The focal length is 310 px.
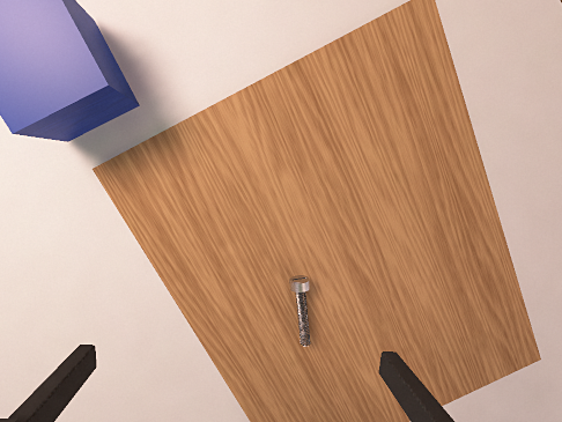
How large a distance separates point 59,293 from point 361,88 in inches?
10.16

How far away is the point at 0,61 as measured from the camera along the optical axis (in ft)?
0.455

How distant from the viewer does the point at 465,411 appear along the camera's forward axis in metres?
0.279

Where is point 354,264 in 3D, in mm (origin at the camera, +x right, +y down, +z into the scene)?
(56, 42, 239)

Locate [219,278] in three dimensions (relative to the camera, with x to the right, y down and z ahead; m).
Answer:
(-0.046, 0.051, 0.223)

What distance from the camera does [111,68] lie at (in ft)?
0.561

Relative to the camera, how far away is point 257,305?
0.231 meters

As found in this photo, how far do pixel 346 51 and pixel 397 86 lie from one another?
0.138ft

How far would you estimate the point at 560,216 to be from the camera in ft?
0.860

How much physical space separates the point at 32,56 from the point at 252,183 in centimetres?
13.4

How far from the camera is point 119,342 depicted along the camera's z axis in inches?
8.63

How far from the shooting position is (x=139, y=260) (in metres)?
0.213

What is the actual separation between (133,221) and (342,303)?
17.0 cm

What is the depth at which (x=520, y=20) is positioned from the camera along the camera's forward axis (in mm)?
233

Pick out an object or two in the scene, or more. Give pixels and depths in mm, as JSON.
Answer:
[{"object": "cube", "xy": [41, 59], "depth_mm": 141}, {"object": "bolt", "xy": [300, 287], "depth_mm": 218}]
